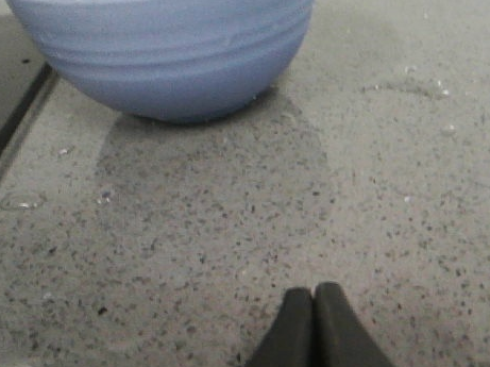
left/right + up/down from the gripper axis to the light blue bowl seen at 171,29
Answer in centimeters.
Left: 5.5 cm; up: 5.5 cm
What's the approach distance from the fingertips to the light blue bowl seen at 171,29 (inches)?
4.4 in
